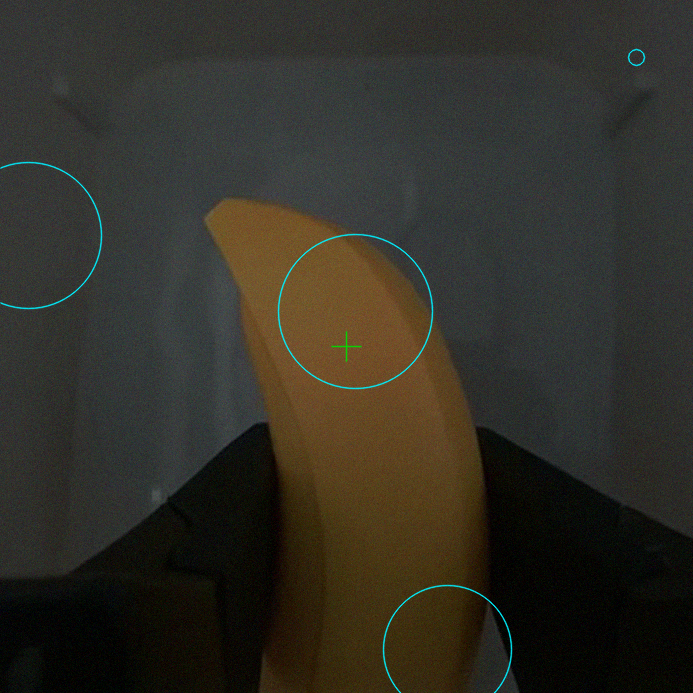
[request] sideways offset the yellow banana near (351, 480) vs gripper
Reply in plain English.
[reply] 0.007 metres left.
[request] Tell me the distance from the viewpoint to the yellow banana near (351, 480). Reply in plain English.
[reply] It's roughly 0.080 metres from the lens.
